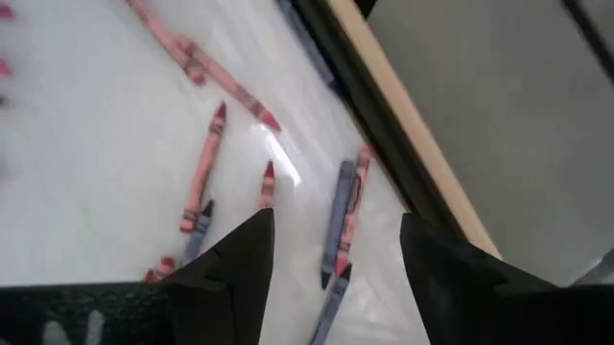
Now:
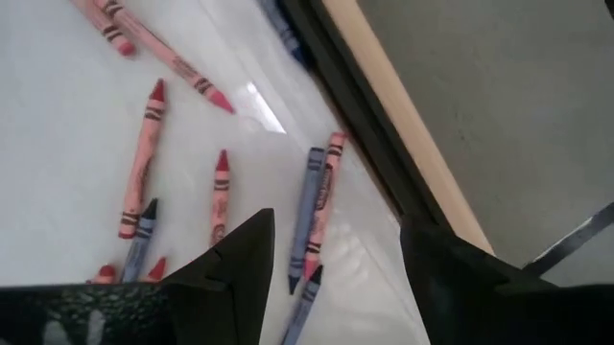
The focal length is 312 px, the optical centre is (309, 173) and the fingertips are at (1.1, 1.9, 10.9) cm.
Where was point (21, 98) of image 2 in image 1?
[110, 116]
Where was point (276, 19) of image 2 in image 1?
[316, 58]
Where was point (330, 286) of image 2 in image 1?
[358, 283]
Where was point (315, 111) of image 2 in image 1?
[346, 132]
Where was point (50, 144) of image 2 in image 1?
[129, 152]
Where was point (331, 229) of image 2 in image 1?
[360, 231]
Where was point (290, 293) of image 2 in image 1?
[322, 288]
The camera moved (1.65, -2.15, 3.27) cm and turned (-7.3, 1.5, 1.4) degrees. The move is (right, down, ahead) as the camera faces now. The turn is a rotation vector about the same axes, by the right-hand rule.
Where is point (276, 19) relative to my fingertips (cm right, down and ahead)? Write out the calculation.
Match in image 1: (316, 58)
Lens distortion: small
Corrected for the turn = (316, 58) rotated by (7.3, -1.5, -1.4) degrees = (305, 10)
Disparity in x = 305 - 276 = 29 px
Pixels from centre = 305 - 309 = -4 px
Depth = (focal length * move right - pixels from centre * move ahead) / disparity = (312 * 1.65 - (-4) * 3.27) / 29 = (514.8 - (-13.08)) / 29 = 527.88 / 29 = 18.2 cm
Right of the camera = (x - centre x) * depth / focal length = (276 - 309) * 18.2 / 312 = -1.9 cm
Down from the camera = (y - centre y) * depth / focal length = (19 - 173) * 18.2 / 312 = -9.0 cm
Offset = (right, down, depth) - fingertips = (-1.9, -9.0, 18.2) - (1.1, 1.9, 10.9) = (-3.0, -10.9, 7.3) cm
Between the fingers? no
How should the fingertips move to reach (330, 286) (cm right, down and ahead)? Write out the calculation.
Match in image 1: (358, 283)
Lens distortion: small
Corrected for the turn = (358, 283) rotated by (7.3, -1.5, -1.4) degrees = (350, 239)
Disparity in y = 239 - 286 = -47 px
Pixels from centre = 239 - 173 = 66 px
Depth = (focal length * move down - pixels from centre * move ahead) / disparity = (312 * (-2.15) - 66 * 3.27) / (-47) = (-670.8 - 215.82) / (-47) = -886.62 / (-47) = 18.9 cm
Right of the camera = (x - centre x) * depth / focal length = (330 - 309) * 18.9 / 312 = 1.3 cm
Down from the camera = (y - centre y) * depth / focal length = (286 - 173) * 18.9 / 312 = 6.8 cm
Offset = (right, down, depth) - fingertips = (1.3, 6.8, 18.9) - (1.1, 1.9, 10.9) = (0.2, 4.9, 8.0) cm
Between the fingers? no
